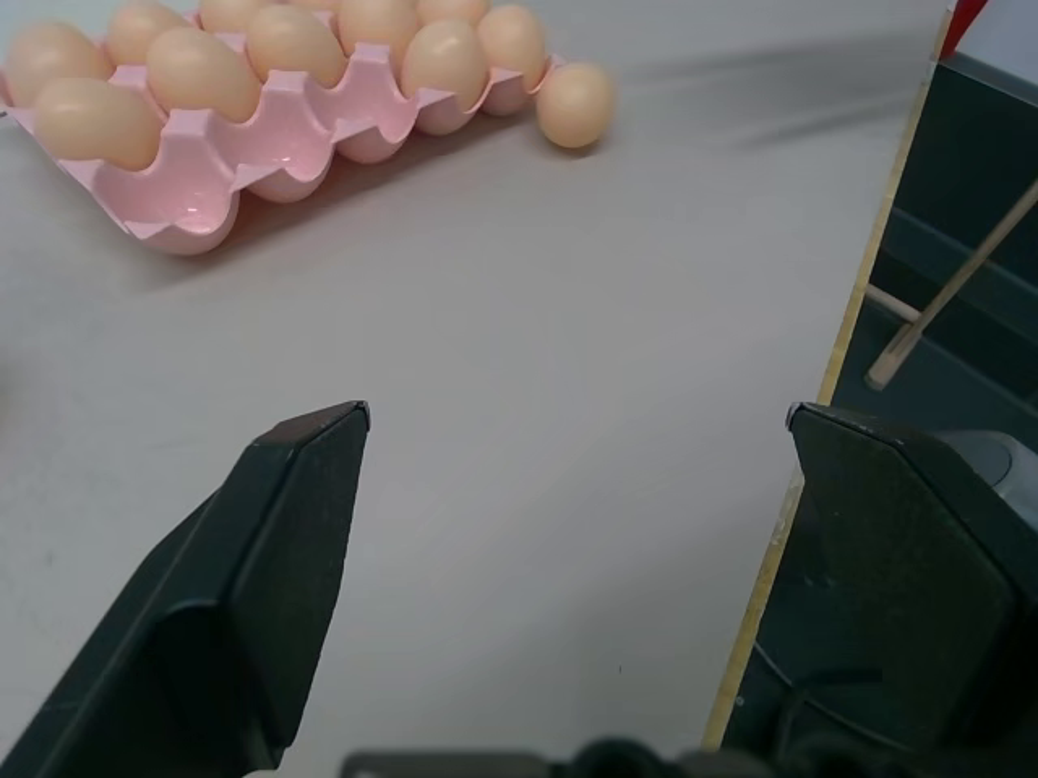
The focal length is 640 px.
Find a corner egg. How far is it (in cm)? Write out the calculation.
Location: (286, 39)
Opposite edges: (247, 39), (341, 50)
Span in the image = √((341 − 247)² + (50 − 39)²) = 95 px
True span ≈ 3.9 cm
Depth = focal length × true span / span in the image = 640 × 3.9 / 95 = 26.3 cm
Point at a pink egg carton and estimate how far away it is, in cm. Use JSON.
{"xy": [179, 206], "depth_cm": 24.2}
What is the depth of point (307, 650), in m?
0.075
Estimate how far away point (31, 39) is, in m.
0.253
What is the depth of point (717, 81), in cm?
38.3
